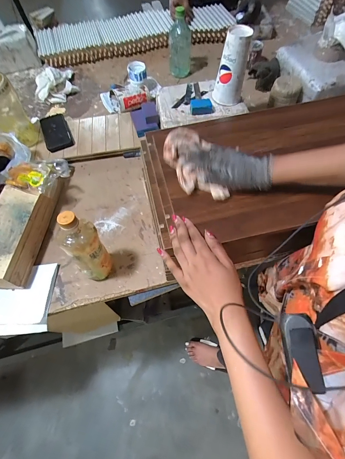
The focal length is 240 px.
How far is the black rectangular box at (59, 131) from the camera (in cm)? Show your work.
Opposite edges: (49, 116), (61, 150)
Real size ≈ 12.4 cm
Size in the image = √((61 − 49)² + (150 − 116)²) = 36 px
Depth = focal length × real size / size in the image = 240 × 12.4 / 36 = 82.7 cm
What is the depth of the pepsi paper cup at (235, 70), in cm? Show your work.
Opposite edges: (241, 25), (225, 106)
Real size ≈ 23.2 cm
Size in the image = √((241 − 225)² + (106 − 25)²) = 83 px
Depth = focal length × real size / size in the image = 240 × 23.2 / 83 = 67.1 cm
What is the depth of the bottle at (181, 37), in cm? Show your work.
Opposite edges: (179, 6), (179, 78)
Real size ≈ 26.9 cm
Size in the image = 78 − 6 = 72 px
Depth = focal length × real size / size in the image = 240 × 26.9 / 72 = 89.7 cm
